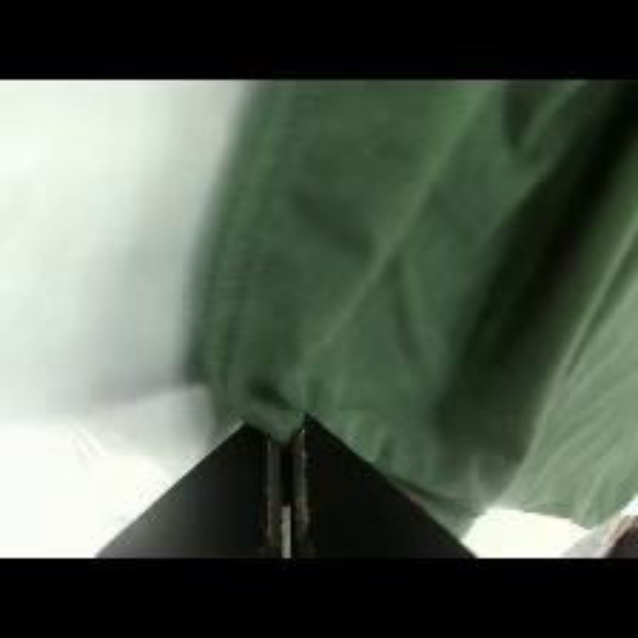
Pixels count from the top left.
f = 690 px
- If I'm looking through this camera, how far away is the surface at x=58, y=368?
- 5.3 inches.
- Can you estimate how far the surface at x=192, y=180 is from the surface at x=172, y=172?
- 0.2 inches.
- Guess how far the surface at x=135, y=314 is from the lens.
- 5.5 inches.
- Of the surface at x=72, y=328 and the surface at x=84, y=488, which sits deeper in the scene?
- The surface at x=84, y=488.
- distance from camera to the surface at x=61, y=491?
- 5.9 inches.
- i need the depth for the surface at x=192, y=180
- 5.3 inches.
